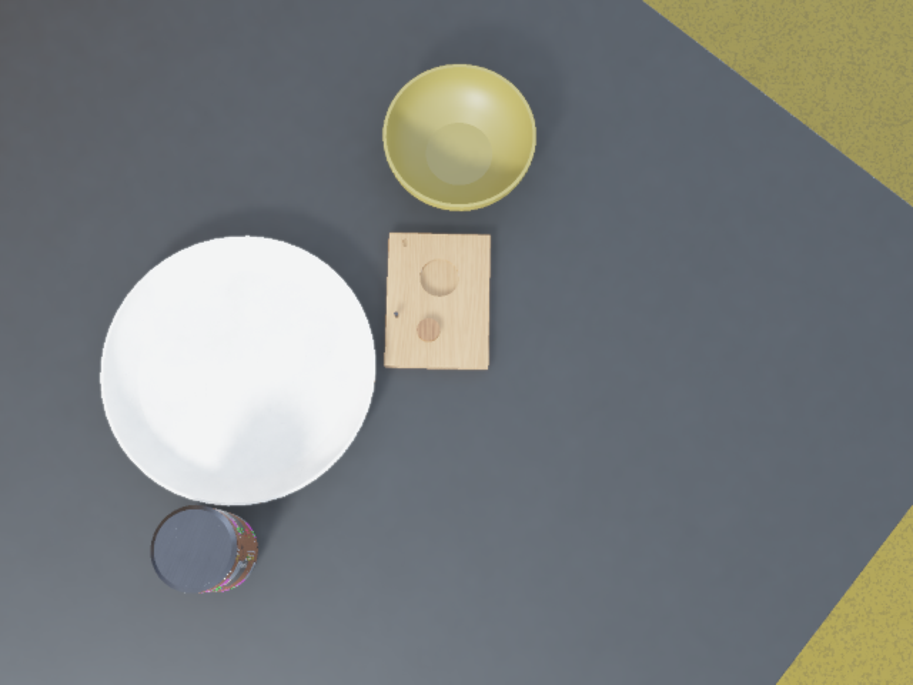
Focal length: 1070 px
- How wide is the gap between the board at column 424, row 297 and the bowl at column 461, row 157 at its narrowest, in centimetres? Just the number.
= 2.6
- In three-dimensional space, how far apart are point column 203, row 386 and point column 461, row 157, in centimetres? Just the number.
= 34.8
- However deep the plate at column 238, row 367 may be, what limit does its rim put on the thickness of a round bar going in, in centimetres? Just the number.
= 25.7
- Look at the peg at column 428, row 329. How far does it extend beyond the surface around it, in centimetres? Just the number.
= 0.6
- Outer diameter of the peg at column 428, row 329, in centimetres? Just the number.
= 2.3
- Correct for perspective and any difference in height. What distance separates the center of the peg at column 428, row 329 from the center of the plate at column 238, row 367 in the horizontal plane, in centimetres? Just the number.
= 18.5
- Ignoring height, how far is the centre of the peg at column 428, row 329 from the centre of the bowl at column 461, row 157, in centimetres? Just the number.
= 19.2
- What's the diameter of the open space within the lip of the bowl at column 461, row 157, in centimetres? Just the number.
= 14.5
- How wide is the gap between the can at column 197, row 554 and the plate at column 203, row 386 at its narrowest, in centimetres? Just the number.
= 0.5
